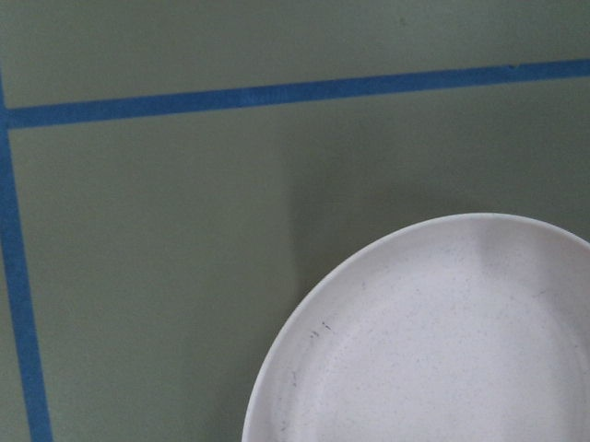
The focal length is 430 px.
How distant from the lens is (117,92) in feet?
0.68

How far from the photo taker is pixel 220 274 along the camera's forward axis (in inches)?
8.54

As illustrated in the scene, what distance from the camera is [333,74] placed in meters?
0.22

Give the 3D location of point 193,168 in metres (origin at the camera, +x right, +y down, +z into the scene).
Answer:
(-0.051, -0.027, 0.213)

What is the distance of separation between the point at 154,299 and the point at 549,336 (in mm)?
213

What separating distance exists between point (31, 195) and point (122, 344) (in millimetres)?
84

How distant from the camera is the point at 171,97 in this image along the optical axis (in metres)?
0.21

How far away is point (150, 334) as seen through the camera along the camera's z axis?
0.21 m

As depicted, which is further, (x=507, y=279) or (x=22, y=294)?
(x=507, y=279)

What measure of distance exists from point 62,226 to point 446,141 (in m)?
0.20

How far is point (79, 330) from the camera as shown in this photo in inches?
8.20

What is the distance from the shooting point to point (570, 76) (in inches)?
9.48

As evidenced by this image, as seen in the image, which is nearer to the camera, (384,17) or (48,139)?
(48,139)

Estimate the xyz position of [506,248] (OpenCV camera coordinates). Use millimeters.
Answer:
(108, 13, 219)

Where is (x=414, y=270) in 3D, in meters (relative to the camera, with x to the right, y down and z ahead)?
(0.061, 0.024, 0.220)

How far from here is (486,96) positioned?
0.23 meters

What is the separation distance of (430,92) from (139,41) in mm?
151

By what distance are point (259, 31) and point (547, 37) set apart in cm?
16.0

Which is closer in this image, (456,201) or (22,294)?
(22,294)

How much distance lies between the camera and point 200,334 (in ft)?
0.71

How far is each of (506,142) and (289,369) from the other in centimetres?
16.9
